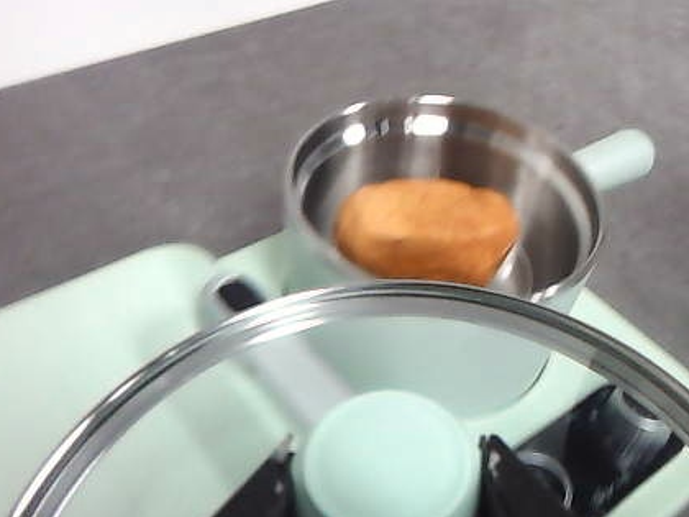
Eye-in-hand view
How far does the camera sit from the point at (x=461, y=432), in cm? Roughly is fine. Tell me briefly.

Relative to the camera, the point at (x=461, y=432) sits at a depth of 11 cm.

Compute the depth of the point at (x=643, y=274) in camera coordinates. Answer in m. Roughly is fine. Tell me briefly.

The range from the camera to the point at (x=643, y=274) is 0.54 m.

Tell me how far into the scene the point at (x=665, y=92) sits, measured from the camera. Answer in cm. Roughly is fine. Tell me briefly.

Along the camera's viewing axis, the point at (x=665, y=92) is 72 cm out.

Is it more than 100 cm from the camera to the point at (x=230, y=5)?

No

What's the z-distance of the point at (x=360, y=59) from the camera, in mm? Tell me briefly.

The point at (x=360, y=59) lies at roughly 718 mm from the camera.

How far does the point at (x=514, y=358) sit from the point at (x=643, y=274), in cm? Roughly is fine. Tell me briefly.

Taking depth into account, the point at (x=643, y=274) and the point at (x=514, y=358) are 23 cm apart.

